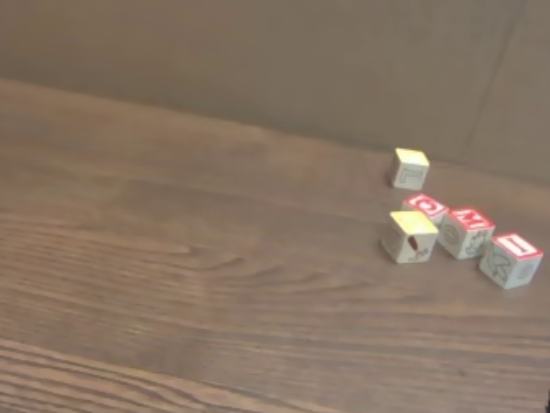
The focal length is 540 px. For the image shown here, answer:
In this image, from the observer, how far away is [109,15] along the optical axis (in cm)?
60.6

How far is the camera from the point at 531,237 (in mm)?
499

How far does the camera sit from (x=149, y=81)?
63.8cm

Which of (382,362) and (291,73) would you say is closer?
(382,362)

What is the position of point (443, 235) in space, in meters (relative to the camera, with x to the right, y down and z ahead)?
(0.141, 0.024, 0.454)

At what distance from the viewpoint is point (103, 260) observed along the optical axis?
0.38m

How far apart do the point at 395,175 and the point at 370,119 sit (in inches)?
4.11

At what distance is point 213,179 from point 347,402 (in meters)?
0.26

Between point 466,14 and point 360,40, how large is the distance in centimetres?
10.8

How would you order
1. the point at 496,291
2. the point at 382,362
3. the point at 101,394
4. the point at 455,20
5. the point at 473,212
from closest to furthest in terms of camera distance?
the point at 101,394
the point at 382,362
the point at 496,291
the point at 473,212
the point at 455,20

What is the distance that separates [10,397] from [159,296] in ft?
0.35

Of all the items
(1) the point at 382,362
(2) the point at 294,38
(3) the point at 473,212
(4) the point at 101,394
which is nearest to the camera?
(4) the point at 101,394

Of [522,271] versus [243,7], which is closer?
[522,271]

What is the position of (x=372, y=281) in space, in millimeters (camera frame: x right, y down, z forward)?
(72, 56, 405)

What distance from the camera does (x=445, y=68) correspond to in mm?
571

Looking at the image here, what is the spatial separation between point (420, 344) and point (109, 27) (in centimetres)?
48.7

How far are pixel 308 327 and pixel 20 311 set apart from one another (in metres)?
0.18

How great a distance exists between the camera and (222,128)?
599 mm

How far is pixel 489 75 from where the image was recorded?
56.8cm

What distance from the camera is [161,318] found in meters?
0.34

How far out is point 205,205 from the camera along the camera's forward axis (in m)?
0.46

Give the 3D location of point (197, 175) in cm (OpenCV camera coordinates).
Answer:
(-7.2, -2.9, 49.8)

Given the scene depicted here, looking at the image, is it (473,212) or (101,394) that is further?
(473,212)
